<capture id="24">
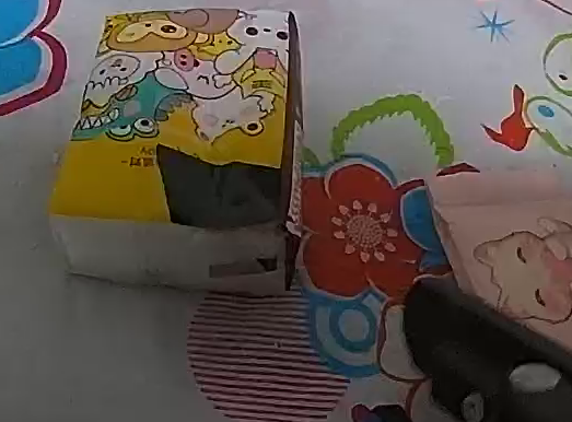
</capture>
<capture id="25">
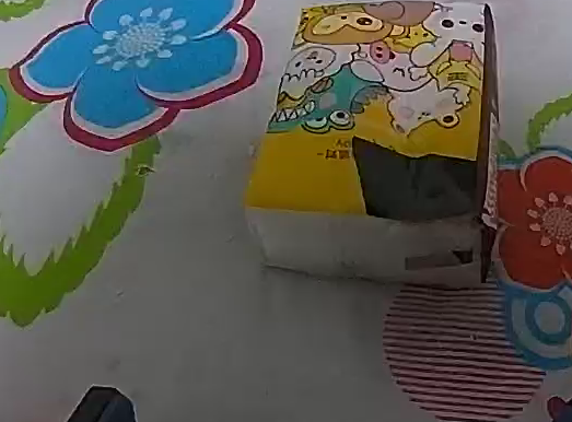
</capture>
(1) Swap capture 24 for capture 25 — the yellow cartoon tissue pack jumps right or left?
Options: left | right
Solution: right
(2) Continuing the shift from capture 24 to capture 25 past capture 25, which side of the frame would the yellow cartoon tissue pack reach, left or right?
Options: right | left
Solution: right
